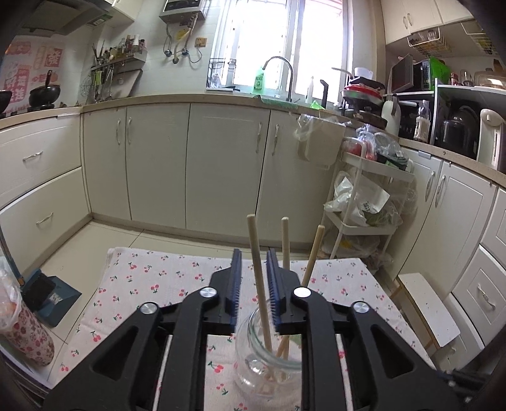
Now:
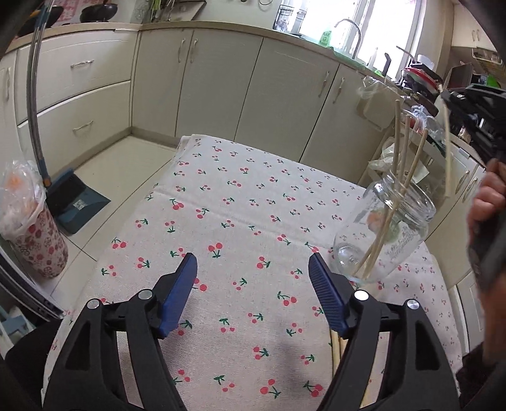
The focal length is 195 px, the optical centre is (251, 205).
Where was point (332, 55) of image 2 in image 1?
[261, 104]
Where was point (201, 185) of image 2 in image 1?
[114, 314]
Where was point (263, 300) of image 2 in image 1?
out of view
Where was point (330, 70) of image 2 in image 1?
[262, 120]
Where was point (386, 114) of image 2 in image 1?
[329, 150]
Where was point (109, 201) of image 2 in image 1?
[80, 294]
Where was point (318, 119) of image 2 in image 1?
[262, 175]
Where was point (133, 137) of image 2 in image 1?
[95, 222]
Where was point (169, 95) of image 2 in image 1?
[117, 179]
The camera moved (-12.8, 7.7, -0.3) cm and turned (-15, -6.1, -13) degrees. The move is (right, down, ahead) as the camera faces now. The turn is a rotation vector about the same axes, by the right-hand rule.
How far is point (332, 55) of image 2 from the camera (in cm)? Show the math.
In image 1: (261, 104)
Lens distortion: too large to triangulate
Depth ≈ 63.5 cm
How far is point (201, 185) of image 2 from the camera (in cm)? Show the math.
In image 1: (114, 314)
Lens distortion: too large to triangulate
Depth ≈ 24.0 cm
